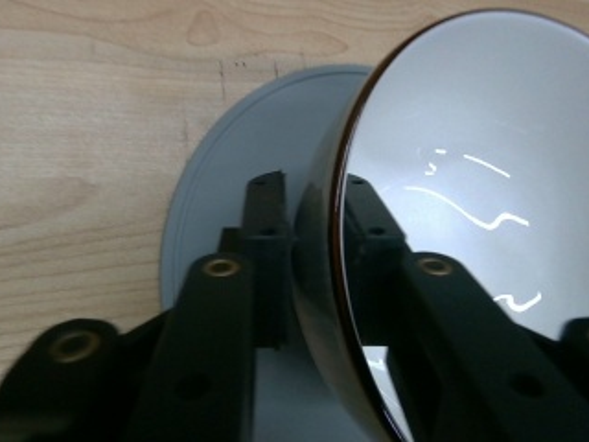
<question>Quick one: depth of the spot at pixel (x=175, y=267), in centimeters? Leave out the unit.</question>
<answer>12.2</answer>
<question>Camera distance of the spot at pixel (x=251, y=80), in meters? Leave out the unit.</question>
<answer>0.147</answer>
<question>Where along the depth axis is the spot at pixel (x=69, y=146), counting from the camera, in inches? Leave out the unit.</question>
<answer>4.8</answer>
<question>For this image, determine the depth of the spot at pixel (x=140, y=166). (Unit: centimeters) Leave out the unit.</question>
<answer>12.7</answer>
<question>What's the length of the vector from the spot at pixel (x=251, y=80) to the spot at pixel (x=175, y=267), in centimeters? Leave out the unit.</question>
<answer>7.4</answer>
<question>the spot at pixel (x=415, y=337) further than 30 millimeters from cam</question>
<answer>yep</answer>
